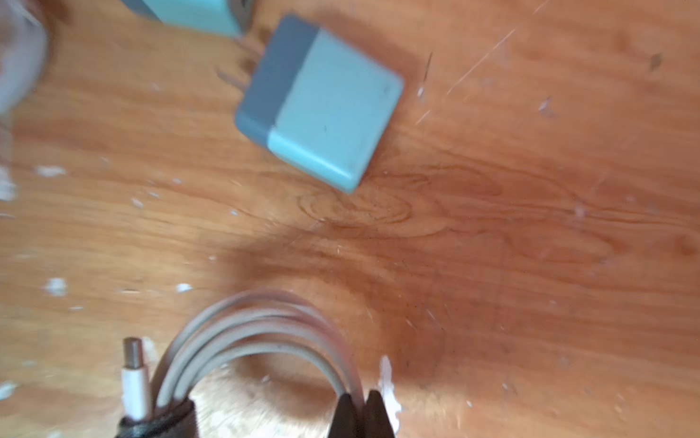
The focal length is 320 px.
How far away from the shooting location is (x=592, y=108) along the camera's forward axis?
0.133 metres

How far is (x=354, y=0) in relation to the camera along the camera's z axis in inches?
5.37

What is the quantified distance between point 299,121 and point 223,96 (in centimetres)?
5.0

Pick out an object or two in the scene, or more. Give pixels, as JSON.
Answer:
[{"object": "coiled cable", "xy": [260, 325]}]

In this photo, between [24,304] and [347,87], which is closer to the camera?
[347,87]

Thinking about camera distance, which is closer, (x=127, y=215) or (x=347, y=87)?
(x=347, y=87)

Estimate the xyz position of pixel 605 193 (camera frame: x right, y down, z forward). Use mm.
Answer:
(109, -10, 132)

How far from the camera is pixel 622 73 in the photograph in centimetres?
13.3

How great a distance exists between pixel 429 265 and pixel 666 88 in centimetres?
12.5

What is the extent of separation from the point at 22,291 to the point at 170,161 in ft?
0.253

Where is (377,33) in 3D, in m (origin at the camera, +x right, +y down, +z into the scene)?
(0.012, -0.073, 0.136)

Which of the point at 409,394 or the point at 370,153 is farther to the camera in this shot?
the point at 409,394

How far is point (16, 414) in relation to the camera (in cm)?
13.2

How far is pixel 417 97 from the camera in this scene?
13.5 centimetres

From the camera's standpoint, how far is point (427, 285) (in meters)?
0.132

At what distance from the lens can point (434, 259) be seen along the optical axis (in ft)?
0.434

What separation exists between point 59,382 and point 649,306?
0.248 m

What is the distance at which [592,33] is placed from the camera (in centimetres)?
13.4
